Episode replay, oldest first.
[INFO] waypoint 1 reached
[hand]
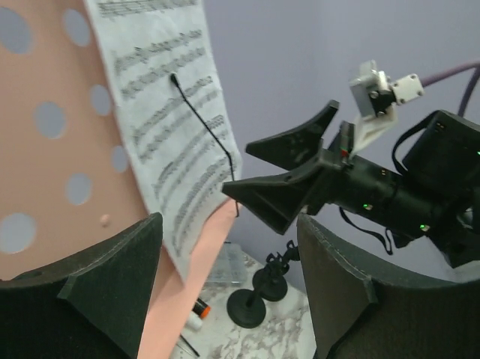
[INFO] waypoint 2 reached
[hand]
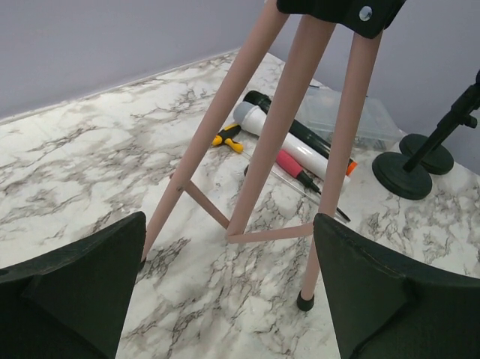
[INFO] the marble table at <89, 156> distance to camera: 42.6cm
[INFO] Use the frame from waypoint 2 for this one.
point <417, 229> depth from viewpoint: 47.2cm
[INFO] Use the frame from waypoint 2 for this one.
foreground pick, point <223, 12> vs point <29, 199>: point <29, 199>
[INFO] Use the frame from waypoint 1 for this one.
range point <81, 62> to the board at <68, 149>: 5.4cm
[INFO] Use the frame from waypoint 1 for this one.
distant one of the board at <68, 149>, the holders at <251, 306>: the holders
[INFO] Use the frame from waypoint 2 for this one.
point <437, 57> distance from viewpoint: 60.5cm
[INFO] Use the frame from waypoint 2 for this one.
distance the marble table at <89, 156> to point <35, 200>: 9.5cm
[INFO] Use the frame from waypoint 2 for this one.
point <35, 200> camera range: 36.1cm
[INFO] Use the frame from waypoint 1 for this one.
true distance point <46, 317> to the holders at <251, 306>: 81.4cm
